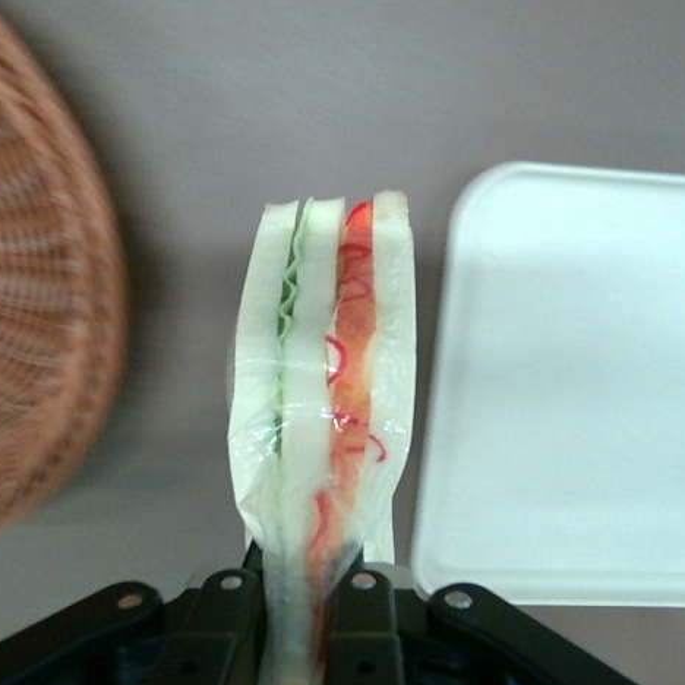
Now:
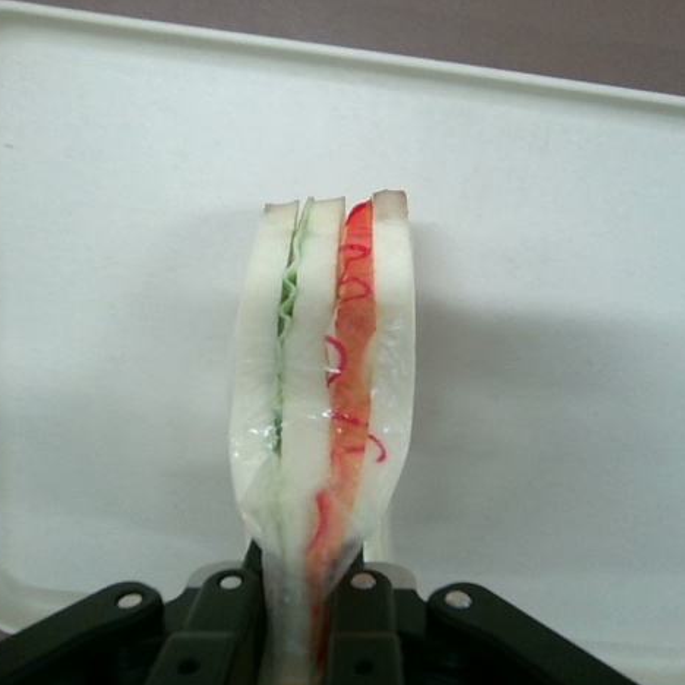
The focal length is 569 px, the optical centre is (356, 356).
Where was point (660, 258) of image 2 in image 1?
out of view
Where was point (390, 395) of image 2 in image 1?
moved
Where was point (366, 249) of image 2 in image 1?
moved
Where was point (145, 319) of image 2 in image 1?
[569, 370]
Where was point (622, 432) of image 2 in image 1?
out of view
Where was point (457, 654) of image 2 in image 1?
on the gripper
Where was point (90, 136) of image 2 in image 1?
[550, 244]
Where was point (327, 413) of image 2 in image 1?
moved
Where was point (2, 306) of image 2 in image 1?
[466, 368]
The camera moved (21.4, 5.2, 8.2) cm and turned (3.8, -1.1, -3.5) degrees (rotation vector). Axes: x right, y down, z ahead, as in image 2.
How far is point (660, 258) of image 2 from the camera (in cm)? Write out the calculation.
Same point in image 1: out of view, so can't triangulate
Estimated depth ~ 23.2 cm
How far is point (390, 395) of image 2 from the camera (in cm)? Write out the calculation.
Same point in image 1: it moved, so can't triangulate
Estimated depth ~ 13.6 cm
